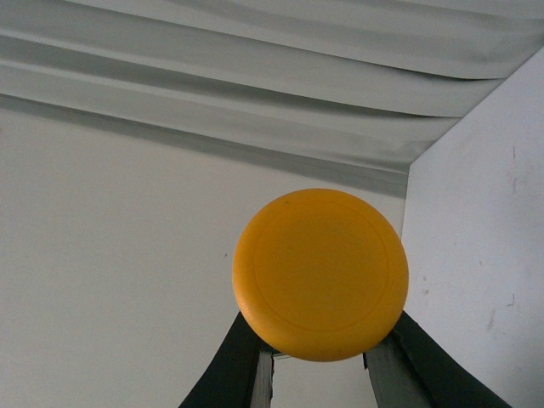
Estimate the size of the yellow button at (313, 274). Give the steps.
Physical span ~ 3.7 cm
Opposite edges: (233, 274), (407, 274)
Span in pixels = 407 - 233 = 174 px
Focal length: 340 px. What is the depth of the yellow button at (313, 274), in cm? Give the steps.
Depth = focal length * physical span / span in pixels = 340 * 3.7 / 174 = 7.2 cm
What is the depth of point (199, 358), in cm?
6.8
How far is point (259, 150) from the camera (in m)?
0.875
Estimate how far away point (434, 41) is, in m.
0.457
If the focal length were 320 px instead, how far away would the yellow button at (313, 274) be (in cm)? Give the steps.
Depth = focal length * physical span / span in pixels = 320 * 3.7 / 174 = 6.8 cm
